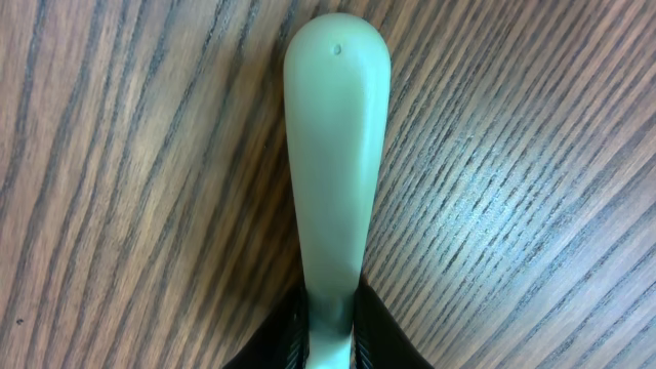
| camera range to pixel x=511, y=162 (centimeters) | 8.1 |
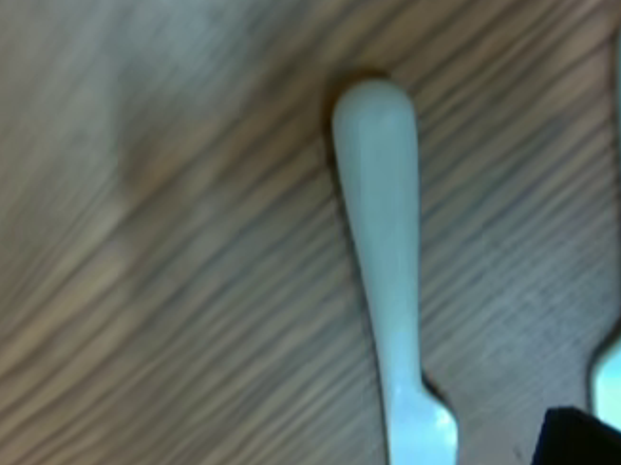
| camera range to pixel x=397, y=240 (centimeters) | 18.4 |
